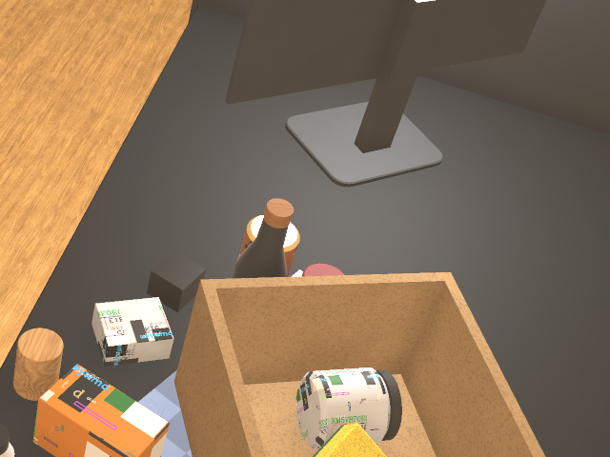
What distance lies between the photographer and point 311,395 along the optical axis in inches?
46.33

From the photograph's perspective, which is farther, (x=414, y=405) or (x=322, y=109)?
(x=322, y=109)

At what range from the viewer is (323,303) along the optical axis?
1.183 meters

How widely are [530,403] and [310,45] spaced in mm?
557

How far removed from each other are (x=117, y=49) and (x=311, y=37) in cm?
197.5

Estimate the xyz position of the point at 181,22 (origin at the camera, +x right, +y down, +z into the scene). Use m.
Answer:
(-0.408, -0.682, 3.507)

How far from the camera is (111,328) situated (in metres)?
1.217

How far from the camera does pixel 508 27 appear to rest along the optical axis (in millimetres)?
1677

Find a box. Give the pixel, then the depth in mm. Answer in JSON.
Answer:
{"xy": [132, 331], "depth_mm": 1222}

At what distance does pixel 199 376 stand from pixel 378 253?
43.9 cm

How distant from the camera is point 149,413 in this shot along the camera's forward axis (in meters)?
1.095

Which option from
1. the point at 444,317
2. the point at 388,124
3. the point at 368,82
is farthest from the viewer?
the point at 368,82

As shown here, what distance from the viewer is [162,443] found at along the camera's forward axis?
3.640 feet

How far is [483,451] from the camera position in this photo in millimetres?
1140

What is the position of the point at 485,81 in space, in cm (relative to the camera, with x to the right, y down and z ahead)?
(31.6, -25.8, 185.9)

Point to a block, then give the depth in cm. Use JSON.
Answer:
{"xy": [175, 281], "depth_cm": 129.5}

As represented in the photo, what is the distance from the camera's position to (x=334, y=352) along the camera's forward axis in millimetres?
1253

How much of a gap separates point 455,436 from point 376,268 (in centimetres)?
33.1

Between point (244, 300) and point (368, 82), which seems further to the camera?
point (368, 82)
